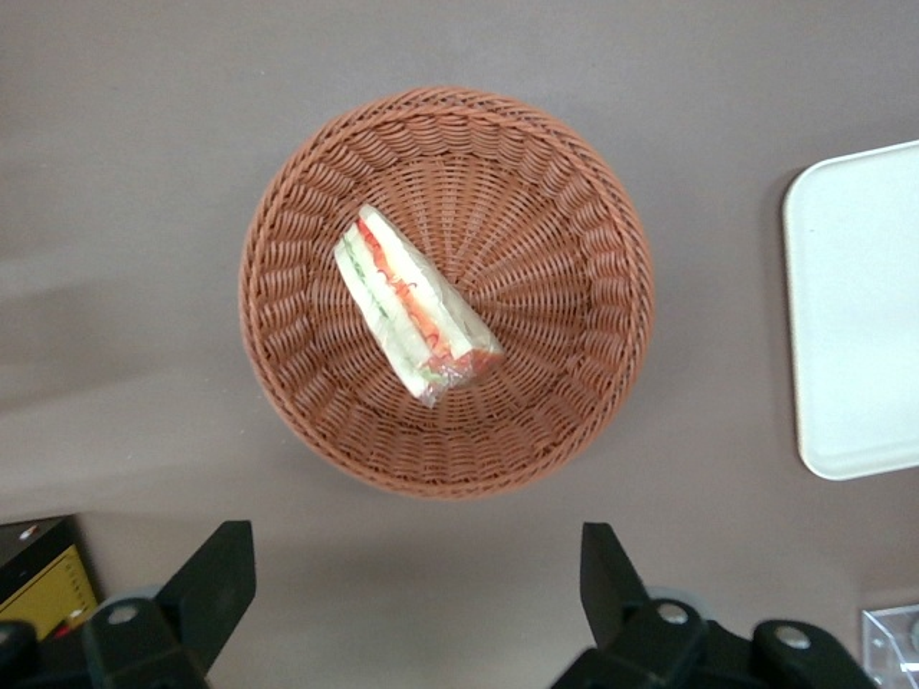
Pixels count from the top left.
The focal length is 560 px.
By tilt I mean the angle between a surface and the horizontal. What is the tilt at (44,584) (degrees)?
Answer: 89
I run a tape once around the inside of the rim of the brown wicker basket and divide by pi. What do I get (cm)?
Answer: 27.3
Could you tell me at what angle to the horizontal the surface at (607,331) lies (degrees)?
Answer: 63
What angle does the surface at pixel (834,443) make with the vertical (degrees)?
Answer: 89
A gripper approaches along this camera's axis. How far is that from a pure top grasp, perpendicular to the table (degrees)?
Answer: 13
